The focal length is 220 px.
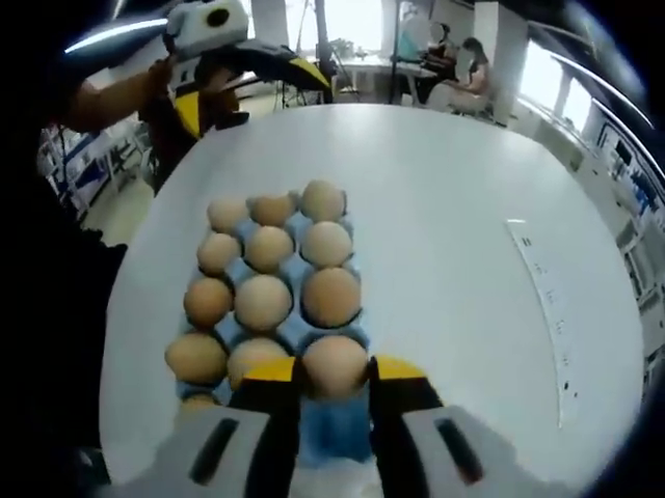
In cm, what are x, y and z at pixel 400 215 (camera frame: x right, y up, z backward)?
(7.4, 4.6, -23.6)

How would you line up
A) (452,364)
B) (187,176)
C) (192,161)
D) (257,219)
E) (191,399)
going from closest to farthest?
(191,399)
(452,364)
(257,219)
(187,176)
(192,161)

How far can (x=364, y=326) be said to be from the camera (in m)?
0.137

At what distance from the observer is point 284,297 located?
0.461 feet

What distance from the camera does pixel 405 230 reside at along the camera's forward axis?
0.733ft

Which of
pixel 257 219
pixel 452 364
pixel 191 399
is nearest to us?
pixel 191 399

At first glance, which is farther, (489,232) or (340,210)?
(489,232)

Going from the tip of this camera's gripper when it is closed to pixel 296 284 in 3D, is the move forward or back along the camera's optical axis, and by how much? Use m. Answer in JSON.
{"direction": "forward", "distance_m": 0.027}

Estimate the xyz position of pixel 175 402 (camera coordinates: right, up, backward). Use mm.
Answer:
(-142, -130, -120)

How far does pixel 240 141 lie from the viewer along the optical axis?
0.381 meters

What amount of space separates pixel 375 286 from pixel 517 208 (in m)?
0.284

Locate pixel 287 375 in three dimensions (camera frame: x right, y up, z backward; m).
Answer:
(-0.021, -0.053, -0.084)

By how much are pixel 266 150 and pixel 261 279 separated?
0.956ft

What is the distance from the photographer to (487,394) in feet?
0.402

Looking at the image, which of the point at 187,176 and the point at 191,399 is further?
the point at 187,176

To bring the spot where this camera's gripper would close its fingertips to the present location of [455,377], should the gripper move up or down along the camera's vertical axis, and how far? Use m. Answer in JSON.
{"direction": "down", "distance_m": 0.043}

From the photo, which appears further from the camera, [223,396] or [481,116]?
[481,116]

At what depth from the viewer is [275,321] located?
0.131m

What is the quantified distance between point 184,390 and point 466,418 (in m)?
0.171

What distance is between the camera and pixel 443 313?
169mm

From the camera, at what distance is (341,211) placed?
19.5 centimetres

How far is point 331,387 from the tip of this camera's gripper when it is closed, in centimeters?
3.2

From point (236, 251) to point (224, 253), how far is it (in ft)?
0.036

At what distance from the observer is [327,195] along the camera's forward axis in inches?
7.64

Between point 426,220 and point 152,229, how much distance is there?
1.265 feet

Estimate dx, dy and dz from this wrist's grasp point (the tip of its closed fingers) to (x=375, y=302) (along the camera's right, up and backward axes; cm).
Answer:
(2.3, 1.6, -5.1)

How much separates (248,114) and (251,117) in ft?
0.071
